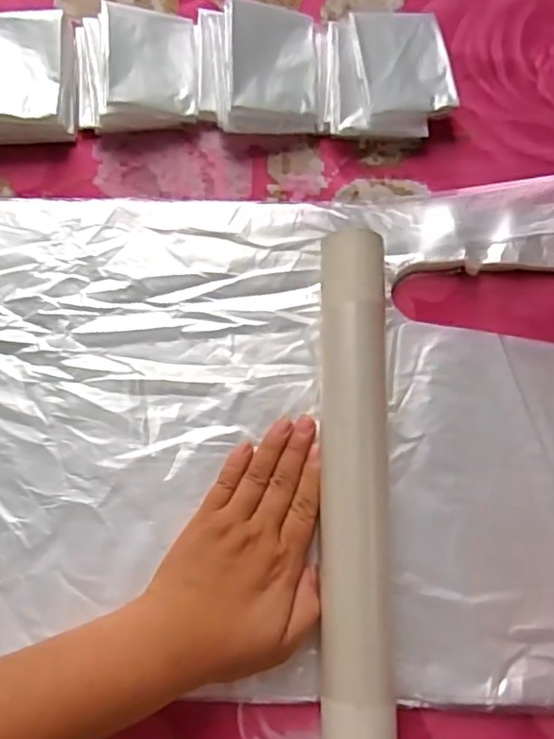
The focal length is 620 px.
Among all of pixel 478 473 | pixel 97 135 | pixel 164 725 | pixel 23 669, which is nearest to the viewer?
pixel 23 669

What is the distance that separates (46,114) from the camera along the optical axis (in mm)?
421

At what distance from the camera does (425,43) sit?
45.3 cm

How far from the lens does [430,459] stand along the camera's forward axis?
0.388 metres

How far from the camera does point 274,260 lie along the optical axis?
0.419 meters

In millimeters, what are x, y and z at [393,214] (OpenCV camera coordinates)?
(77, -103, 426)

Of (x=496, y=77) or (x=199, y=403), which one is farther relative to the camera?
(x=496, y=77)

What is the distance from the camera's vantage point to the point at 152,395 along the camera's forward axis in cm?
38.9

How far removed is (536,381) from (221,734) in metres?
0.287

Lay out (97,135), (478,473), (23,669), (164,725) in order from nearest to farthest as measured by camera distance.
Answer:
(23,669) → (164,725) → (478,473) → (97,135)

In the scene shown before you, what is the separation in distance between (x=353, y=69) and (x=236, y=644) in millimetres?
380

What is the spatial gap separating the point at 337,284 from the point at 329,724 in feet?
0.810

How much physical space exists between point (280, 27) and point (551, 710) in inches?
18.26

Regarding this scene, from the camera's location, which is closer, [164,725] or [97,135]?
[164,725]

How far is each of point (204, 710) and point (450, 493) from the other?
0.636ft

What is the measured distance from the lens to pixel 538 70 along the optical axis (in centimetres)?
47.1

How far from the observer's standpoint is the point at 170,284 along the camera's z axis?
410mm

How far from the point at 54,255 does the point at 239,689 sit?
0.295 metres

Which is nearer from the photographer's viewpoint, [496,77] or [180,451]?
[180,451]

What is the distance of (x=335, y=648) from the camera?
330mm

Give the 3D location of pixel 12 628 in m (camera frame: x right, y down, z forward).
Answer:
(-0.156, 0.153, 0.351)

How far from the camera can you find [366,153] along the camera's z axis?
450 millimetres

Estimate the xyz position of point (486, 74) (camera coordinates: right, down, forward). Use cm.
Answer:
(14.9, -21.2, 46.8)
